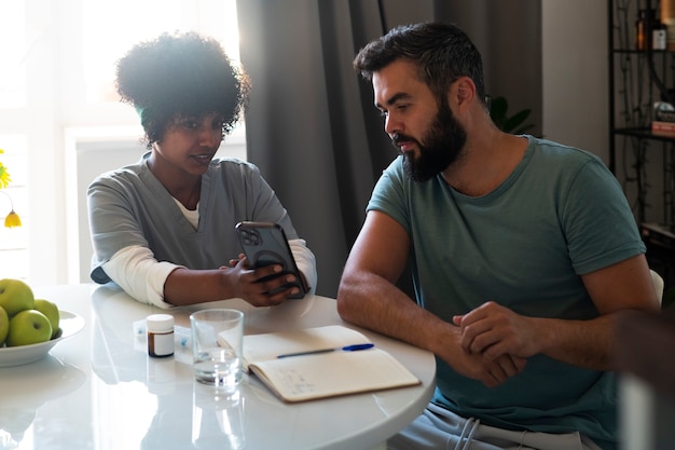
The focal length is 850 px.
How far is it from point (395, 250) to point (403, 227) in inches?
2.1

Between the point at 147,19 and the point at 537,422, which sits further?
the point at 147,19

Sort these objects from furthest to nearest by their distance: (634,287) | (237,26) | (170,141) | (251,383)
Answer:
1. (237,26)
2. (170,141)
3. (634,287)
4. (251,383)

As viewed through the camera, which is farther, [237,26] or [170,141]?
[237,26]

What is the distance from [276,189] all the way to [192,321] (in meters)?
1.52

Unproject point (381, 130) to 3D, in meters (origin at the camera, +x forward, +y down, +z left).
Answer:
(2.84, -0.32, -0.15)

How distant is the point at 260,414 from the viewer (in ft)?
3.63

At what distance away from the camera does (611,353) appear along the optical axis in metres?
1.40

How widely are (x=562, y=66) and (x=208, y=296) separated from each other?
199 centimetres

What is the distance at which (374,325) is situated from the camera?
1.47 m

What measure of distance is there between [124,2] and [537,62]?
1.44 meters

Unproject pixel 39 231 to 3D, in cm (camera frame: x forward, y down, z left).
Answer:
(285, 2, 100)

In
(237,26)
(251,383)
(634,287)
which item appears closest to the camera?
(251,383)

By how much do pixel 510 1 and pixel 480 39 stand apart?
0.17 m

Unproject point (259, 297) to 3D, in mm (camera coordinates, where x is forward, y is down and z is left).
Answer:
(1594, 135, 146)

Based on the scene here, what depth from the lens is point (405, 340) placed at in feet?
4.64

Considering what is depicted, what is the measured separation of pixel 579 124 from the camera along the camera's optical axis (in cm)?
318

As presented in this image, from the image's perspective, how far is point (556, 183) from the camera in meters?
1.54

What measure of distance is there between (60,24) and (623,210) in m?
2.07

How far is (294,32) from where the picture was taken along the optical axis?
8.74 ft

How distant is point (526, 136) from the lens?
1.71 metres

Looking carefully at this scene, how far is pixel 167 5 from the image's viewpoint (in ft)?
9.70

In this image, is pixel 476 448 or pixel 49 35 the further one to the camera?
pixel 49 35
